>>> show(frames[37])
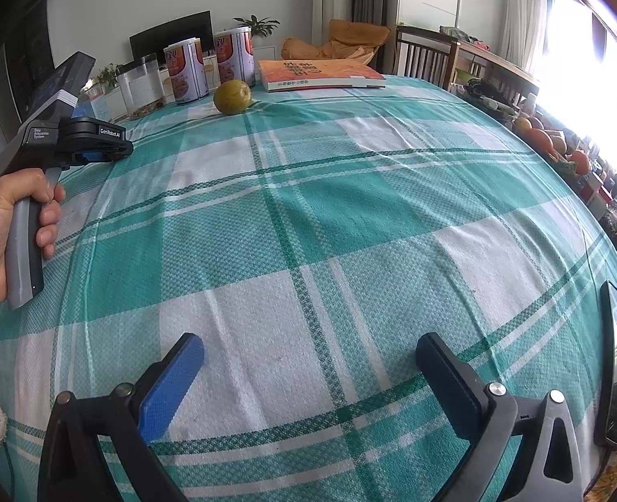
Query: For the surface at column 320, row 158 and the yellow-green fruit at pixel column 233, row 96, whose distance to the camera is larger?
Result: the yellow-green fruit at pixel column 233, row 96
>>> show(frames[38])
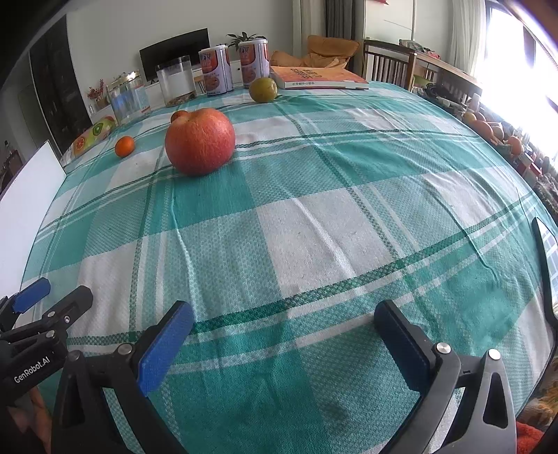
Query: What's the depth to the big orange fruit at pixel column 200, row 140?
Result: 15 cm
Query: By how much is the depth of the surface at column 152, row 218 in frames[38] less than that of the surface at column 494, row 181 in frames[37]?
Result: 4 cm
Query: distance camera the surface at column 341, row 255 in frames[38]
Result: 13 cm
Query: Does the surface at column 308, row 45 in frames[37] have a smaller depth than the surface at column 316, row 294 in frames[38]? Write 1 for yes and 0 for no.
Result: 0
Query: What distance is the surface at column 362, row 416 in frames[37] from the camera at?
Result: 8 cm
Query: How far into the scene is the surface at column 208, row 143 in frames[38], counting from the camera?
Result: 15 cm
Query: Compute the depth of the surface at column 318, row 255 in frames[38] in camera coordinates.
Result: 13 cm
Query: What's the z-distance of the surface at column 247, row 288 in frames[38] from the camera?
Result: 12 cm
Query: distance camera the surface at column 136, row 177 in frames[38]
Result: 20 cm
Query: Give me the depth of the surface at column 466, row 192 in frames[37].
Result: 18 cm
